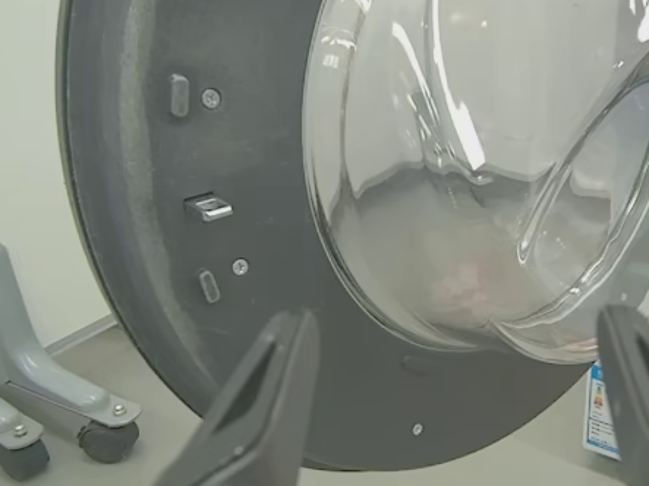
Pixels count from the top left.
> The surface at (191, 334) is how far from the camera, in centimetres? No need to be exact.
It's 29 centimetres away.
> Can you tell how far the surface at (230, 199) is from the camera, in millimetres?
That's 291 millimetres.
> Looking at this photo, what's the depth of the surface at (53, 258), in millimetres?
Somewhere near 889 millimetres.
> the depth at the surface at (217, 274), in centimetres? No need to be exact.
It's about 30 centimetres away.
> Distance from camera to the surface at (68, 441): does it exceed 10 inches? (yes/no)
Yes
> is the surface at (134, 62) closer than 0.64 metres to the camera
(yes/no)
Yes
